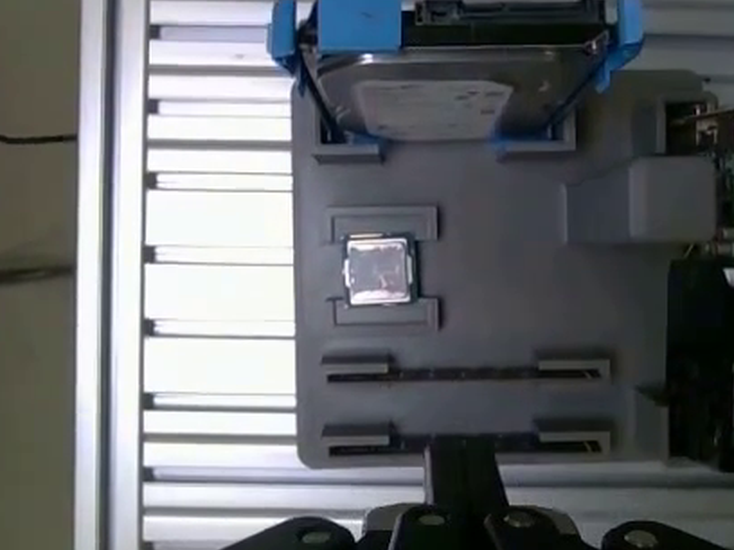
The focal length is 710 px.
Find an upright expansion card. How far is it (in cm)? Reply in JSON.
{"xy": [709, 351], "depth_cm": 31.3}
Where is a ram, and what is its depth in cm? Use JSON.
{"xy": [463, 369], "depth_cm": 37.2}
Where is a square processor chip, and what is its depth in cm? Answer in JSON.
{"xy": [376, 270], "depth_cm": 36.1}
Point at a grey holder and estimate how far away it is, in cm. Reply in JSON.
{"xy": [499, 261], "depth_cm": 37.2}
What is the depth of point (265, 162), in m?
0.378
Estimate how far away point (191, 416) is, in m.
0.381
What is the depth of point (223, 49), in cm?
37.8
